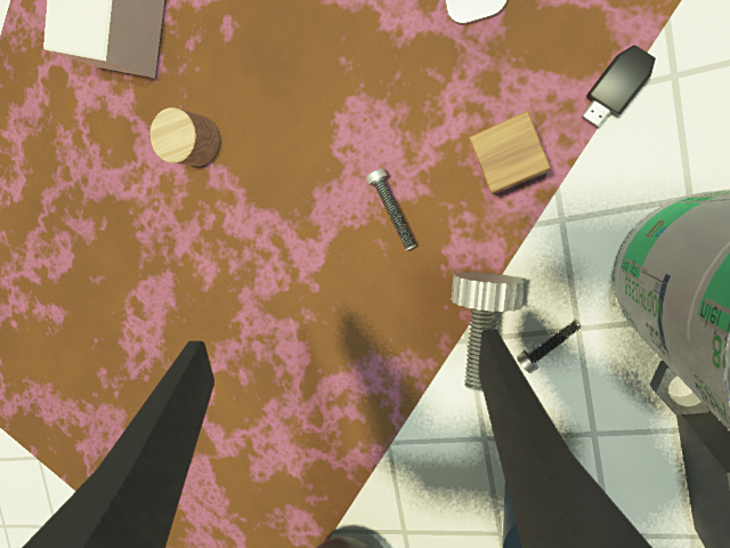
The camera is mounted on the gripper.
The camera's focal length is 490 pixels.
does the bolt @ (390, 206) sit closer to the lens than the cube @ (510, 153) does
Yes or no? no
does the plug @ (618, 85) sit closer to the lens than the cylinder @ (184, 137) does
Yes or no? yes
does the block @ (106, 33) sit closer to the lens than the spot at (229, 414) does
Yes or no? yes
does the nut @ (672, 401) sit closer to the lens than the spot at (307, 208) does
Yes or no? yes
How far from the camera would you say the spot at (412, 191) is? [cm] 22.3 centimeters
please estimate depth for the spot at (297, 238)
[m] 0.243 meters
